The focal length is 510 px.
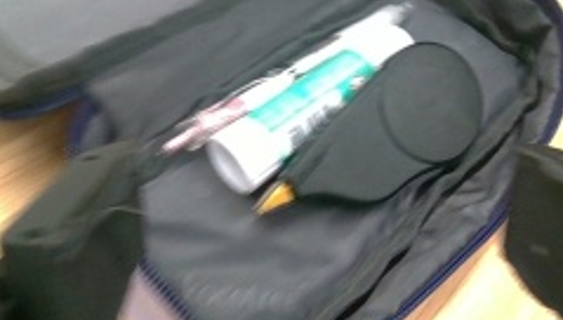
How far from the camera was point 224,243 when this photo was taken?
7.09 inches

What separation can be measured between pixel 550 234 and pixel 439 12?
205 mm

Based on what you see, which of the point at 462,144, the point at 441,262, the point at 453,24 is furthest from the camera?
the point at 453,24

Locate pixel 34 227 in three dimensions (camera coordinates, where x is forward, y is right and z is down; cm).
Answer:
(6.7, -3.3, 0.9)

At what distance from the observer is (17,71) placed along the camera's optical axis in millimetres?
169

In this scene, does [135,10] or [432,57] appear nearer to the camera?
[135,10]

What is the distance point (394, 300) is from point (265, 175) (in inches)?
2.44

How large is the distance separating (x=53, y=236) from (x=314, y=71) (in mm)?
155

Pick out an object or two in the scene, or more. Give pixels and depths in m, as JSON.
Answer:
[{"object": "case", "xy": [269, 271], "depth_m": 0.173}]

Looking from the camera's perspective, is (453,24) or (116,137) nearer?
(116,137)

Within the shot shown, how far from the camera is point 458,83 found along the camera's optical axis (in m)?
0.216

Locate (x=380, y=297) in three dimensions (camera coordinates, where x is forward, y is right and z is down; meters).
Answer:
(0.158, 0.031, 0.043)

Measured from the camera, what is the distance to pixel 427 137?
0.205 metres

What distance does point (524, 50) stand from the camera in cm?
24.8

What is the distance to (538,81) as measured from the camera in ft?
0.756

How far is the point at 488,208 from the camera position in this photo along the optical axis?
180 millimetres

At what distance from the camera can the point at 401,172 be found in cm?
19.9
